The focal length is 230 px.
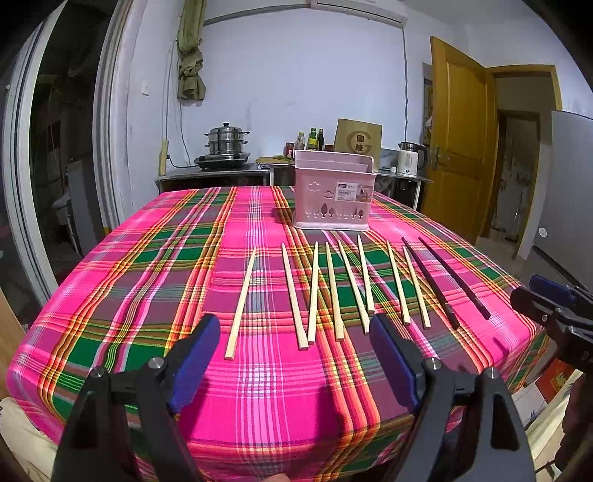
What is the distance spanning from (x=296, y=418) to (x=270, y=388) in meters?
0.030

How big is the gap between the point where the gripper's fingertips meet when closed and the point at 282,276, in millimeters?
143

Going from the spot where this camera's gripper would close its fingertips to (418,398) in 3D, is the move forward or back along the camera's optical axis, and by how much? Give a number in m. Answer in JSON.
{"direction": "back", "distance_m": 0.074}

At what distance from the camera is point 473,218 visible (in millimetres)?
1589

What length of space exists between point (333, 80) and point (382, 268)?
5.789 feet

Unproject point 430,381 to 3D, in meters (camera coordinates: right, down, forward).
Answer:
(0.048, 0.045, 0.060)

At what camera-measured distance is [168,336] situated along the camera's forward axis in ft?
0.568

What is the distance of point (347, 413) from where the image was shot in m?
0.123

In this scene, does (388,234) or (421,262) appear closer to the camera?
(421,262)

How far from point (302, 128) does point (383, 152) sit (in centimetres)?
63.1

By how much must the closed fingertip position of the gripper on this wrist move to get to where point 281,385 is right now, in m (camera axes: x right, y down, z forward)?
(-0.008, 0.059, 0.014)

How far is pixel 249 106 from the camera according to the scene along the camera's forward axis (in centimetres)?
145.3

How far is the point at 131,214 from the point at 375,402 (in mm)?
1338

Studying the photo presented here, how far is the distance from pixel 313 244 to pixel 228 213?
226 mm

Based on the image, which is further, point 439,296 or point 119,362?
point 439,296

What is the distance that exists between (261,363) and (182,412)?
0.239ft

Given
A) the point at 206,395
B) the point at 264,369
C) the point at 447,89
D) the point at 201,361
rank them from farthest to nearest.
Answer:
the point at 447,89, the point at 264,369, the point at 206,395, the point at 201,361

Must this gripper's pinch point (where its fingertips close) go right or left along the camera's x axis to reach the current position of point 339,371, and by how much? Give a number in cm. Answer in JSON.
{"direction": "right", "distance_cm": 3.6}

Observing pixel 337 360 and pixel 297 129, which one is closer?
pixel 337 360

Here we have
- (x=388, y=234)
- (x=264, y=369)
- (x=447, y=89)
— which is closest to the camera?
(x=264, y=369)

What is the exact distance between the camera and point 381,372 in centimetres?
15.3

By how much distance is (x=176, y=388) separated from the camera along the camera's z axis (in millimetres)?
60

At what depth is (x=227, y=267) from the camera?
0.282 meters

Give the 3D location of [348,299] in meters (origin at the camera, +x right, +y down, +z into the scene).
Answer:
(0.060, 0.047, 0.236)

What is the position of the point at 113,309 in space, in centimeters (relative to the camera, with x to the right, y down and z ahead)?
(-19.8, 6.1, 18.9)

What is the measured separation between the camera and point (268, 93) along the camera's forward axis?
141.4 centimetres

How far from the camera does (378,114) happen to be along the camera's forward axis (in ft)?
4.940
